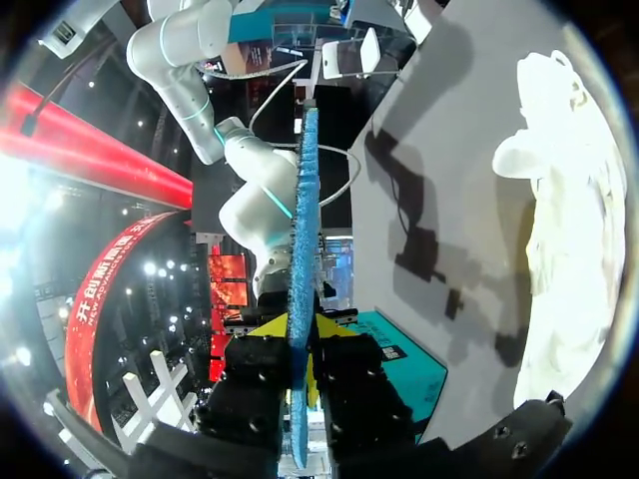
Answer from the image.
**Question:** Compare the spot at (275, 115) with the spot at (473, 166): which one is closer to the camera?
**Answer:** The spot at (473, 166).

**Question:** What's nearer the camera in this picture, the spot at (421, 370) or the spot at (143, 312)?
**Answer:** The spot at (421, 370).

**Question:** Is the spot at (271, 197) or the spot at (156, 321) the nearer one?
**Answer:** The spot at (271, 197).

**Question:** What's the as-the-crow-flies distance from the spot at (473, 166) to the spot at (421, 370) (inches)?
**Answer:** 13.2 inches.

**Question:** Tell me the distance from the viewpoint to the spot at (256, 213). (in inches)
**Answer:** 12.9 inches.

